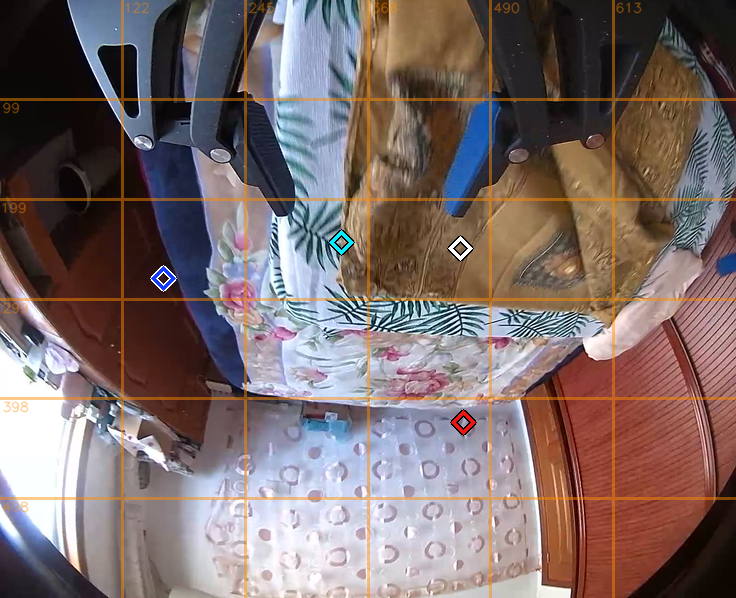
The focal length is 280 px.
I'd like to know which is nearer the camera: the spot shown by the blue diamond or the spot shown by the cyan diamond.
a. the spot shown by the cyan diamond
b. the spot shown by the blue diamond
a.
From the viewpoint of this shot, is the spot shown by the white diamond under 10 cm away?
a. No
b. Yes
a.
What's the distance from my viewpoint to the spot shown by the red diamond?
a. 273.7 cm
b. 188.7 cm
b.
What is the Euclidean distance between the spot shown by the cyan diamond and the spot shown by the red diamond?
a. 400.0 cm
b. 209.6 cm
b.
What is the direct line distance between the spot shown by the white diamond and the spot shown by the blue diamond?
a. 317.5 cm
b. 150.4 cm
b.
